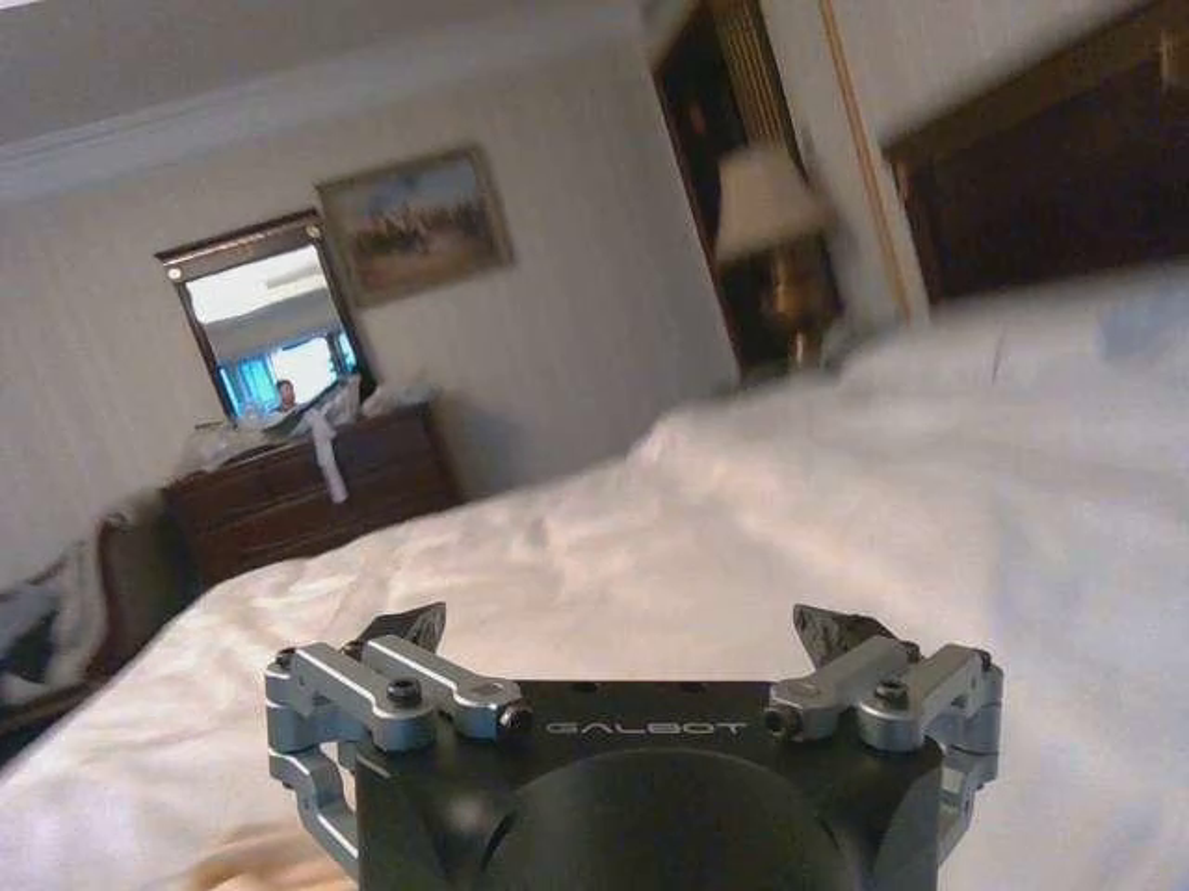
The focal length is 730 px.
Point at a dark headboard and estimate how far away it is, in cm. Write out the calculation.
Pixel: (1041, 175)
Edge pixels: (1034, 64), (1073, 275)
Apparent span = sqrt((1073 - 1034)^2 + (275 - 64)^2) = 215 px
Physical span ≈ 46.0 cm
Distance from the camera = focal length * physical span / apparent span = 730 * 46.0 / 215 = 156.2 cm
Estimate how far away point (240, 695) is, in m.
0.914
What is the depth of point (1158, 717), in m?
0.390
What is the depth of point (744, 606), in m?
0.710
